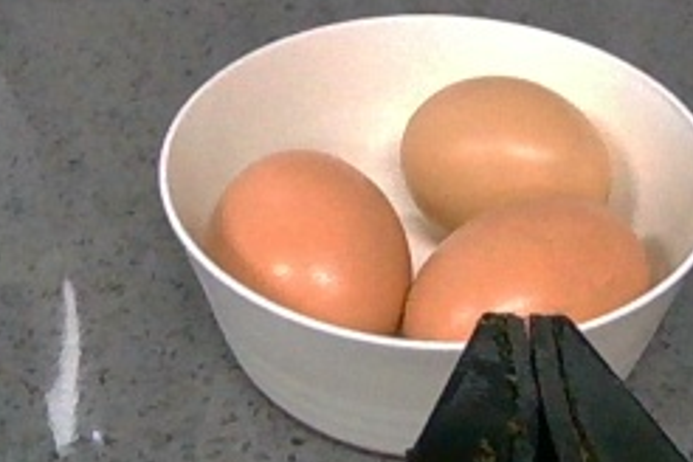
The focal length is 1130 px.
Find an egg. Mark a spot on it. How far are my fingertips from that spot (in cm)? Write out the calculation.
Where the fingertips would meet: at (496, 348), depth ≈ 10.0 cm
Egg: at (308, 235), depth ≈ 22.9 cm
Ahead = object depth - fingertip depth = 22.9 - 10.0 = 12.9 cm
Right of the fingertips ≈ -2.8 cm
Down from the fingertips ≈ 0.6 cm
Total distance = √(ahead² + right² + down²) = √(12.9² + (-2.8)² + 0.6²) = 13.2 cm
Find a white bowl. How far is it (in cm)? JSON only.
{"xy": [339, 88], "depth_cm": 28.9}
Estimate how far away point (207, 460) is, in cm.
23.0
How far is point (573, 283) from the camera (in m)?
0.216
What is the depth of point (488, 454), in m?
0.078
